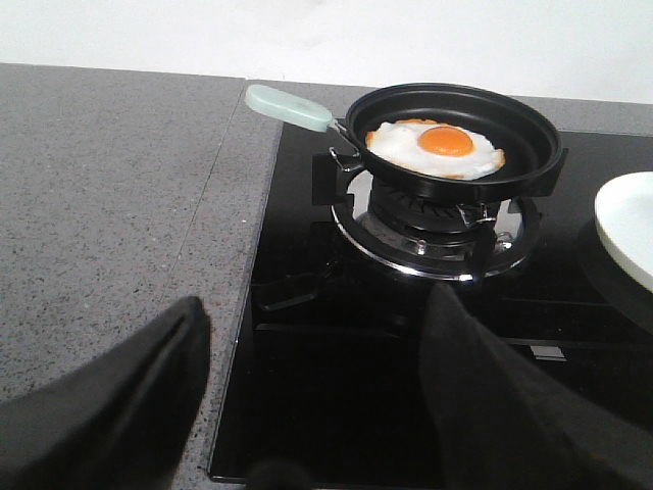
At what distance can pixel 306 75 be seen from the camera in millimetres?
662

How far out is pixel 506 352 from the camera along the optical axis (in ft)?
0.303

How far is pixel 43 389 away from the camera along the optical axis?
7.3 centimetres

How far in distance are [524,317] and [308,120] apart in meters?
0.208

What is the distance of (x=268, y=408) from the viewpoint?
293mm

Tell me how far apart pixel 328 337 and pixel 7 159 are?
372mm

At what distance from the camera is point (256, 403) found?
0.969ft

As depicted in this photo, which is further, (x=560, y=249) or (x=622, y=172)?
(x=622, y=172)

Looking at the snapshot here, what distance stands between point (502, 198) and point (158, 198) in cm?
29.2

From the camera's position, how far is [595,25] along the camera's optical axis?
608 millimetres

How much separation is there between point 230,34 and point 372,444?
20.61 inches

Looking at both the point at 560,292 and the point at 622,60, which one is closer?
the point at 560,292

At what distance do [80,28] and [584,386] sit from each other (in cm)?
66.3

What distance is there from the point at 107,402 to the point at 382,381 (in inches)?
10.13

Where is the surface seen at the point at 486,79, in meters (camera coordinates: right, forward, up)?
(0.207, 0.657, 0.187)

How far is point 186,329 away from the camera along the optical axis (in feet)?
0.326

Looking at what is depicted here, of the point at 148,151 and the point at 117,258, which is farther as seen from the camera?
the point at 148,151

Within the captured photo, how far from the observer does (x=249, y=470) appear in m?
0.266

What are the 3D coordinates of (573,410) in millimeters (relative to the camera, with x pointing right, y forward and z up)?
(37, 75, -28)

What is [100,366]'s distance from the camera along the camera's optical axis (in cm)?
8.1

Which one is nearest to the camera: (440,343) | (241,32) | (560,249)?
(440,343)

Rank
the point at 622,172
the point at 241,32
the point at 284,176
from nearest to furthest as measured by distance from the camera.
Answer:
the point at 284,176 < the point at 622,172 < the point at 241,32

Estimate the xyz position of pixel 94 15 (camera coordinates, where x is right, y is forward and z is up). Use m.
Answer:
(-0.287, 0.621, 0.254)
